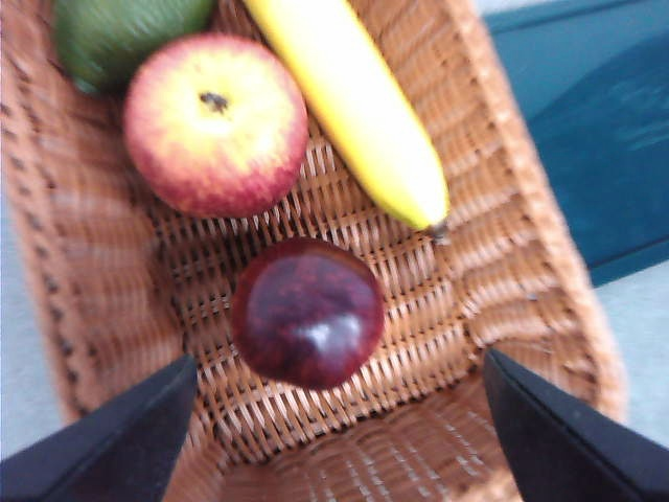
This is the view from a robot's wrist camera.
Along the camera's viewing axis, the basket at (523, 272) is 203 mm out.
The banana at (350, 99) lies roughly 123 mm from the fingertips.
Lining my fingers up with the basket at (523, 272) takes a sideways move of 76 mm to the right.
The fingertips would draw level with the plum at (308, 312) after a forward move of 44 mm.
Measured against the claw, the plum at (308, 312) lies left.
